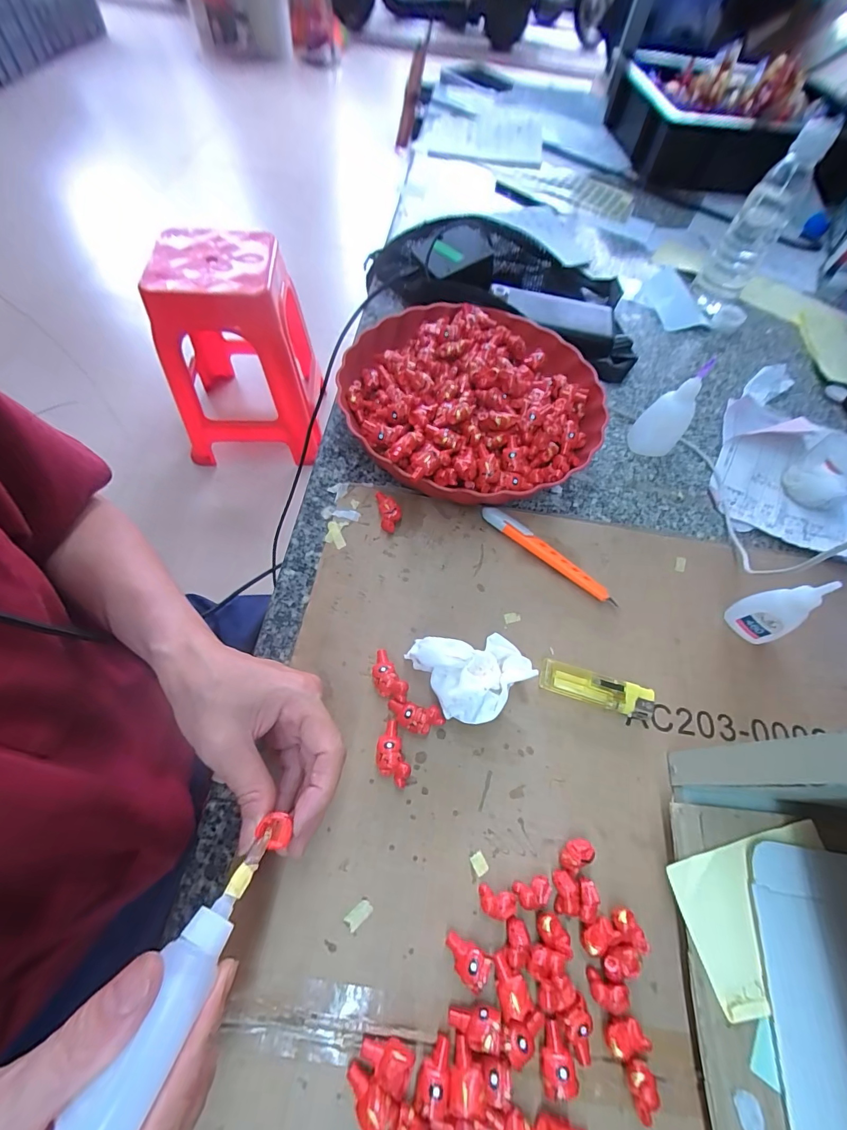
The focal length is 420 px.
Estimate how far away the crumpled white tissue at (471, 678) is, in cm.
29.1
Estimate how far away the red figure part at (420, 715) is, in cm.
28.1
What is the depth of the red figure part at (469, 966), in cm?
22.4
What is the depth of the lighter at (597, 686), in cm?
30.2
